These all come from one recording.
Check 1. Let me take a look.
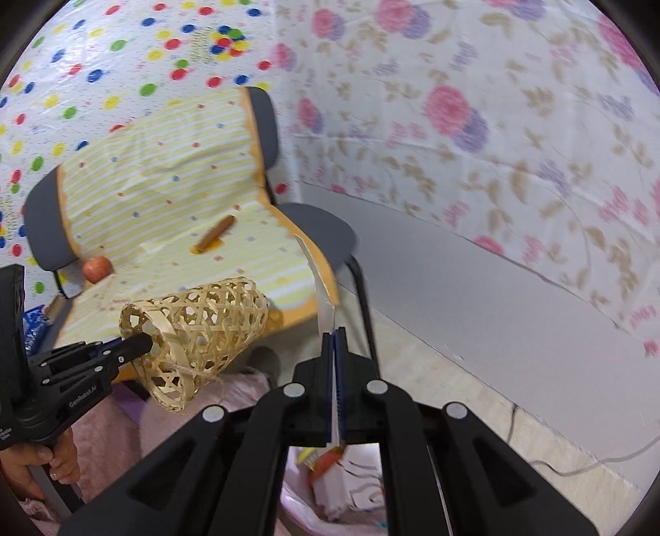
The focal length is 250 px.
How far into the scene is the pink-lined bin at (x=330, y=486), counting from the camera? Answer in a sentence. The photo places the pink-lined bin at (x=330, y=486) at a depth of 0.324 meters.
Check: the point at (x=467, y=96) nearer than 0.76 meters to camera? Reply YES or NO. YES
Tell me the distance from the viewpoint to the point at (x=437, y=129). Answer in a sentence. From where the picture was taken, the point at (x=437, y=129) is about 0.428 meters away.
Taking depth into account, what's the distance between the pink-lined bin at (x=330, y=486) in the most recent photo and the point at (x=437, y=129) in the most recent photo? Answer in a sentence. The distance separating the pink-lined bin at (x=330, y=486) in the most recent photo and the point at (x=437, y=129) in the most recent photo is roughly 0.706 meters.
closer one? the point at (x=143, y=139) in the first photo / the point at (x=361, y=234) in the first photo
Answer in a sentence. Checking the point at (x=143, y=139) in the first photo against the point at (x=361, y=234) in the first photo, the one with less depth is the point at (x=143, y=139) in the first photo.
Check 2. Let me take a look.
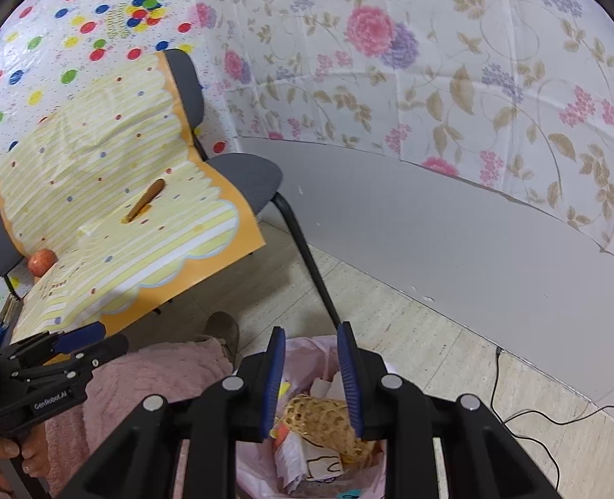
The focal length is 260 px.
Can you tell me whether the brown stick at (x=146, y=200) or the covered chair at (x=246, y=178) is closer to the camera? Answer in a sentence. Between the brown stick at (x=146, y=200) and the covered chair at (x=246, y=178), the lens is nearest to the covered chair.
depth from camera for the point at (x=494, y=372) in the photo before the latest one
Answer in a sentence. The camera sees the point at (x=494, y=372) in the photo before the latest one at a depth of 0.575 meters.
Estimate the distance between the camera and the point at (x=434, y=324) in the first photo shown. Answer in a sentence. The range from the camera to the point at (x=434, y=324) in the first photo shown is 0.712 meters.
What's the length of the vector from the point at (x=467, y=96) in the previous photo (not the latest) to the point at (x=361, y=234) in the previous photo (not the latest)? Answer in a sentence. The distance of the point at (x=467, y=96) in the previous photo (not the latest) from the point at (x=361, y=234) in the previous photo (not the latest) is about 0.539 meters.
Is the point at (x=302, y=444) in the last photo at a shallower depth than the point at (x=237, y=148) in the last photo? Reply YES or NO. YES
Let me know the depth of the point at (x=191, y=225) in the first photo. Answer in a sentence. Measured from the camera, the point at (x=191, y=225) in the first photo is 0.586 meters away.
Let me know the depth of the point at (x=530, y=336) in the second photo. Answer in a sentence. From where the picture was taken, the point at (x=530, y=336) in the second photo is about 0.428 meters away.
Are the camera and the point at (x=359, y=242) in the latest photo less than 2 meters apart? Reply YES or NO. YES
